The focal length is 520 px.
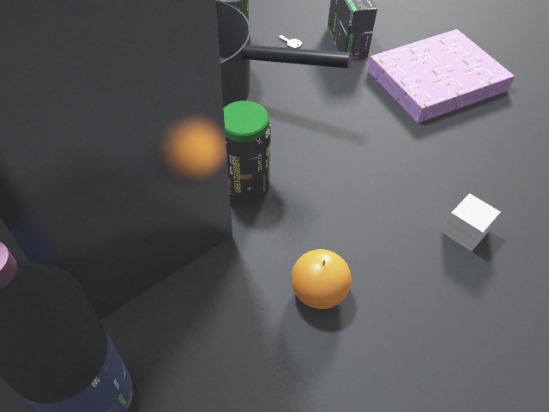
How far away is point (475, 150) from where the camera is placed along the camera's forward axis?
829 millimetres

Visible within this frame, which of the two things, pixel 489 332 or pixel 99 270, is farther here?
pixel 489 332

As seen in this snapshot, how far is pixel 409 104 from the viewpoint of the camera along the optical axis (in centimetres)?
86.6

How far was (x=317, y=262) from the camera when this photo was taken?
0.618 m

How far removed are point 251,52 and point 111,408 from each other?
0.537m

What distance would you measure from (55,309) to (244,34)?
2.053 ft

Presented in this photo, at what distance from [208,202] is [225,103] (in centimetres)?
26.4

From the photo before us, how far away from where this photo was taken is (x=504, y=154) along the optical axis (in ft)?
2.710

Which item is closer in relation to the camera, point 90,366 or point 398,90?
point 90,366

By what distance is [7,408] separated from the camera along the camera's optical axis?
56.7 centimetres

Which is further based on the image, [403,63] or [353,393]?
[403,63]

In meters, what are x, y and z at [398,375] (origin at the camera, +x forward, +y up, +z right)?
(0.606, -0.195, 0.142)

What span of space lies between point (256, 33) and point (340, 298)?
60.7 centimetres

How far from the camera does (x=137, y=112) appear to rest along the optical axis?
1.512ft

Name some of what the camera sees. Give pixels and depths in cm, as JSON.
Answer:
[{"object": "bottle", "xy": [43, 335], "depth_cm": 36.0}, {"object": "cube", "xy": [470, 221], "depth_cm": 68.7}, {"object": "box", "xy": [439, 75], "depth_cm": 89.1}, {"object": "jar", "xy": [247, 150], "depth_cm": 66.0}]

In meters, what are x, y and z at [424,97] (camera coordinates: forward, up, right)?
(0.855, 0.176, 0.242)

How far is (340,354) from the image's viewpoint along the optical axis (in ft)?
2.029

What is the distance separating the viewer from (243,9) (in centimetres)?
89.1
